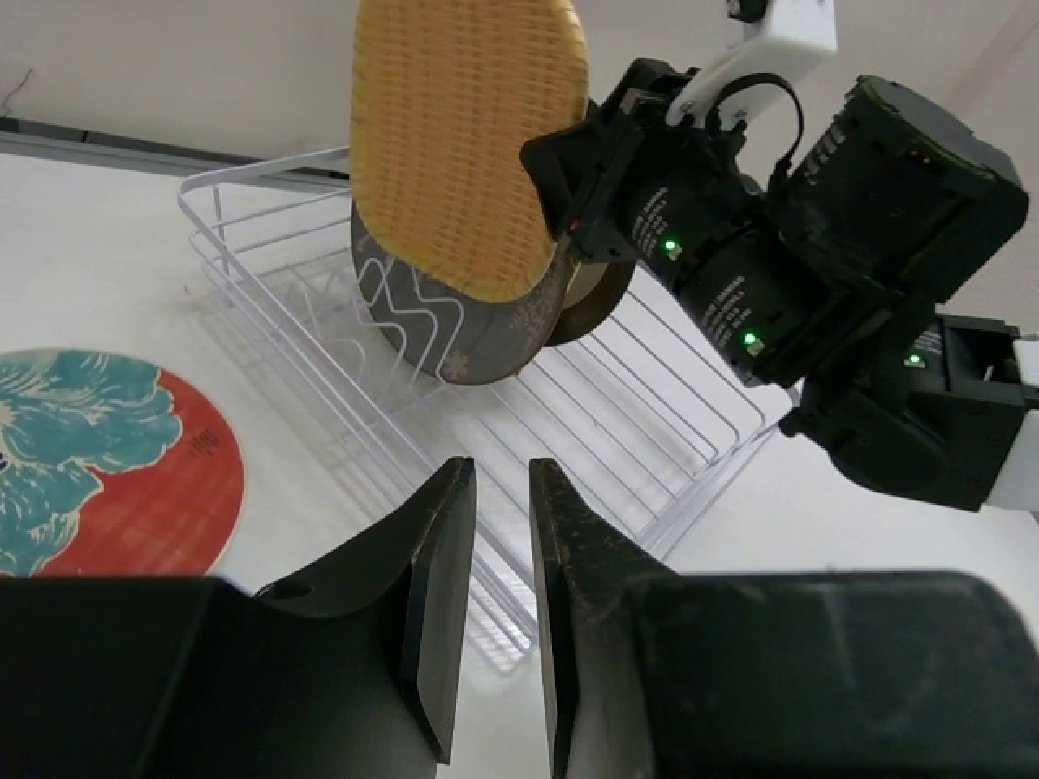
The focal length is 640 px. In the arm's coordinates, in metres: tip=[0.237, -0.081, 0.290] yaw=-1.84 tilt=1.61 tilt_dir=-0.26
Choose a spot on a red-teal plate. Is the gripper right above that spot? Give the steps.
Red-teal plate: pixel (98, 469)
Spot straight below the gripper: (348, 751)
Gap right in the picture ≈ -0.181 m
Gap up in the picture ≈ 0.140 m
Picture right, in the arm's axes = (cos(yaw), sin(yaw)) = (cos(-1.84), sin(-1.84)) = (-0.266, -0.964)
Picture up, in the arm's axes = (-sin(yaw), cos(yaw)) = (0.964, -0.266)
Move = gap right × picture right + gap up × picture up = -0.181 × (-0.266, -0.964) + 0.140 × (0.964, -0.266) = (0.183, 0.137) m
Goal = tip + move = (0.237, -0.081) + (0.183, 0.137) = (0.420, 0.056) m
Distance to move = √(0.183² + 0.137²) = 0.229 m
Lined up (within 0.02 m)? 0.229 ≥ 0.02, so no
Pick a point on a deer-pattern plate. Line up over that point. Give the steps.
Deer-pattern plate: pixel (431, 325)
Spot straight below the gripper: (348, 751)
Gap right in the picture ≈ 0.008 m
Gap up in the picture ≈ 0.300 m
Picture right, in the arm's axes = (cos(yaw), sin(yaw)) = (cos(-1.84), sin(-1.84)) = (-0.266, -0.964)
Picture up, in the arm's axes = (-sin(yaw), cos(yaw)) = (0.964, -0.266)
Move = gap right × picture right + gap up × picture up = 0.008 × (-0.266, -0.964) + 0.300 × (0.964, -0.266) = (0.287, -0.088) m
Goal = tip + move = (0.237, -0.081) + (0.287, -0.088) = (0.524, -0.169) m
Distance to move = √(0.287² + (-0.088)²) = 0.300 m
Lined up before moving (within 0.02 m)? 0.300 ≥ 0.02, so no
